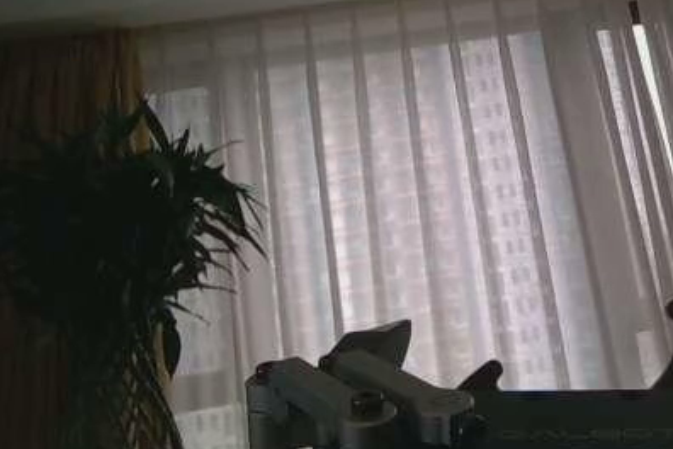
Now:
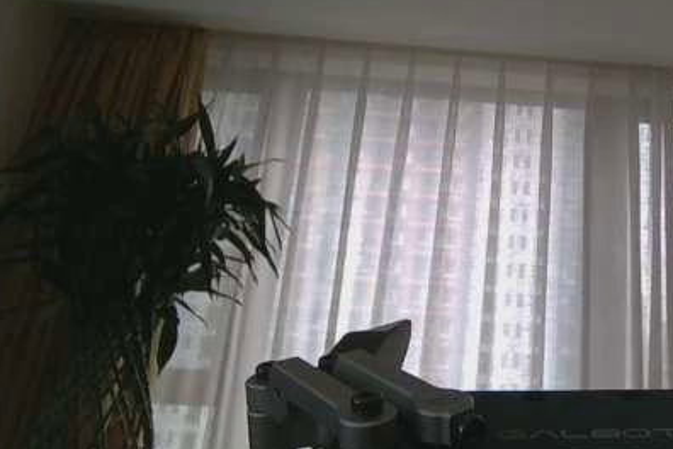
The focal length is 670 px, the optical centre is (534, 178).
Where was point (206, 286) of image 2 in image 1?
[195, 282]
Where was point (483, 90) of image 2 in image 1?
[432, 32]
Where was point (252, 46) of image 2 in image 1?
[186, 37]
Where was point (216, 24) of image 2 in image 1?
[142, 21]
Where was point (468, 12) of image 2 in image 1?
out of view
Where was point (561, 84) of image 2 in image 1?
[510, 8]
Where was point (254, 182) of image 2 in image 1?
[218, 169]
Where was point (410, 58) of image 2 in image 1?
[352, 15]
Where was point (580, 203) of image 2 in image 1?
[555, 125]
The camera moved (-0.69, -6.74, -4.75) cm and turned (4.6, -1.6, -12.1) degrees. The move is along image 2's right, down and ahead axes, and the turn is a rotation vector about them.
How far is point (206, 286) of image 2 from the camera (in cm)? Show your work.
In image 1: (195, 282)
Lens distortion: small
With the camera's turn undone = (195, 282) rotated by (-4.6, 1.6, 12.1) degrees = (195, 264)
Shift in y = 264 - 286 = -22 px
Pixels from centre = 264 - 178 = 86 px
Depth = (focal length × move down - pixels from centre × move ahead) / shift = (670 × (-6.74) - 86 × (-4.75)) / (-22) = (-4515.8 - (-408.5)) / (-22) = -4107.3 / (-22) = 186.7 cm
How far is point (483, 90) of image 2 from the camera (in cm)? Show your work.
In image 1: (432, 32)
Lens distortion: small
With the camera's turn undone = (432, 32) rotated by (-4.6, 1.6, 12.1) degrees = (479, 72)
Shift in y = 72 - 90 = -18 px
Pixels from centre = 72 - 178 = -106 px
Depth = (focal length × move down - pixels from centre × move ahead) / shift = (670 × (-6.74) - (-106) × (-4.75)) / (-18) = (-4515.8 - 503.5) / (-18) = -5019.3 / (-18) = 278.9 cm
